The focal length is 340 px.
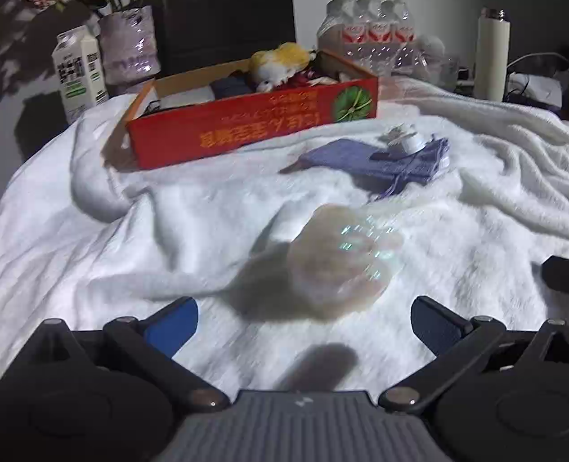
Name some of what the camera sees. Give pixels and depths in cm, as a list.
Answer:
- iridescent ball (338,259): 17.1 cm

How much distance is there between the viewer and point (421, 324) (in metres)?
0.125

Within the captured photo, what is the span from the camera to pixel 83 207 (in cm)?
33.6

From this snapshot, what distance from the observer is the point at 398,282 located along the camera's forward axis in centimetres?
20.9

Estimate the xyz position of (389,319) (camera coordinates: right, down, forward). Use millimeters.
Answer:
(61, 52, 185)

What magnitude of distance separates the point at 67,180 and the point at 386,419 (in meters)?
0.457

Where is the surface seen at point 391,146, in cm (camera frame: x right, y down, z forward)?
(10.8, -8.6, 32.3)

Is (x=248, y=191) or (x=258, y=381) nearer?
(x=258, y=381)

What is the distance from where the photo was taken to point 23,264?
0.256 meters

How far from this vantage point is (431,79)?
481 mm

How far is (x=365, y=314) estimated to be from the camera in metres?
0.190

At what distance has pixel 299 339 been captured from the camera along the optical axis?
0.181 m

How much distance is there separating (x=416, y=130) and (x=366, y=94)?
8.1 cm

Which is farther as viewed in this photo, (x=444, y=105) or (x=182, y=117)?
(x=444, y=105)

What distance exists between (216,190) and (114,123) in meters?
0.280

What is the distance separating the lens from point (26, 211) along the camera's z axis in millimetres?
312

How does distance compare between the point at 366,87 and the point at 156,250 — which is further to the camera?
the point at 366,87
